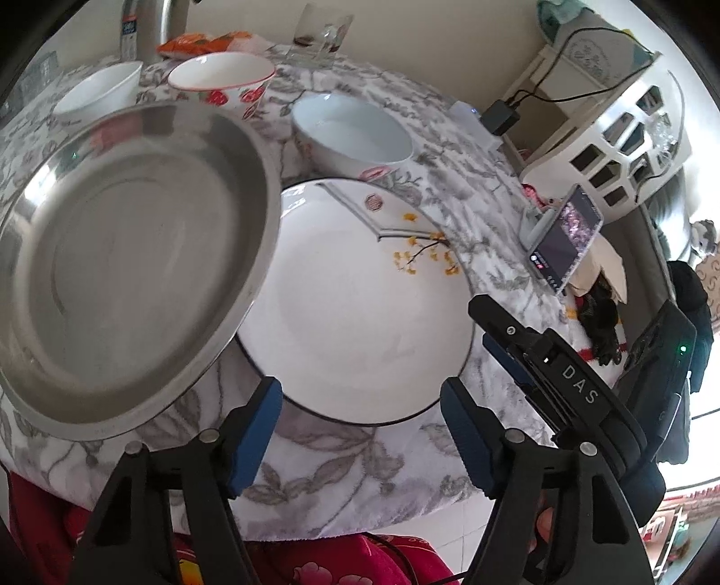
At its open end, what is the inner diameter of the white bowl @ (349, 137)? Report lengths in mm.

109 mm

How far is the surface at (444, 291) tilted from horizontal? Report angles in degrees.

41 degrees

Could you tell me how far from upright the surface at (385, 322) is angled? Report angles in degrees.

90 degrees

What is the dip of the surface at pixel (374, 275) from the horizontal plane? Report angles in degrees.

2 degrees

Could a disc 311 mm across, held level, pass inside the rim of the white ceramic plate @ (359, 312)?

no

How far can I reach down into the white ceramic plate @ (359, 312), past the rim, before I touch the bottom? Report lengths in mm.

25 mm

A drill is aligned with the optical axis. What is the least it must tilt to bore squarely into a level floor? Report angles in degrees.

31 degrees

